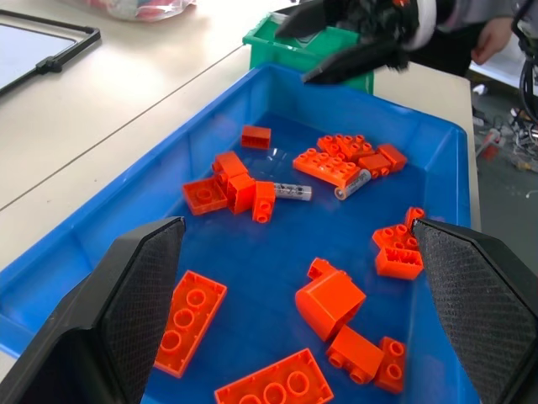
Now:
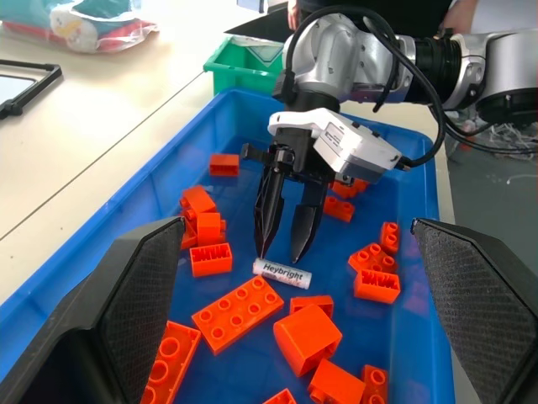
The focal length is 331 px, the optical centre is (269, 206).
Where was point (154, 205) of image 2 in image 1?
[187, 166]
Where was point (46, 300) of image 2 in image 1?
[86, 237]
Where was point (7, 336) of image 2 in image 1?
[51, 263]
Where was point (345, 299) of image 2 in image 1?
[366, 273]
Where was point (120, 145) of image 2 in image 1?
[154, 109]
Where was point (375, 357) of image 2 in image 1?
[394, 330]
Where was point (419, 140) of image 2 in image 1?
[453, 132]
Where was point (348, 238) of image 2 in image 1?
[373, 218]
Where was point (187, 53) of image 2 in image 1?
[223, 29]
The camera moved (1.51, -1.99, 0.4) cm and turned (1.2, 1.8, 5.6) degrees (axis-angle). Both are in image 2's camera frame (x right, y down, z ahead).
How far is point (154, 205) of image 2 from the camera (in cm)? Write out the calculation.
Same point in image 1: (187, 166)
Lens distortion: small
Without the rotation = (187, 166) rotated by (-1.2, -1.8, -5.6) degrees = (173, 181)
Parallax in y = 181 − 205 = -24 px
Pixels from centre = 181 − 206 = -25 px
Depth = (focal length × move down − pixels from centre × move ahead) ÷ parallax = (331 × (-1.99) − (-25) × 0.4) ÷ (-24) = (-658.69 − (-10)) ÷ (-24) = -648.69 ÷ (-24) = 27.0 cm
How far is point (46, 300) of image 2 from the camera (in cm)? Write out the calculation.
Same point in image 1: (86, 237)
Lens distortion: small
Without the rotation = (86, 237) rotated by (-1.2, -1.8, -5.6) degrees = (76, 263)
Parallax in y = 263 − 300 = -37 px
Pixels from centre = 263 − 206 = 57 px
Depth = (focal length × move down − pixels from centre × move ahead) ÷ parallax = (331 × (-1.99) − 57 × 0.4) ÷ (-37) = (-658.69 − 22.8) ÷ (-37) = -681.49 ÷ (-37) = 18.4 cm
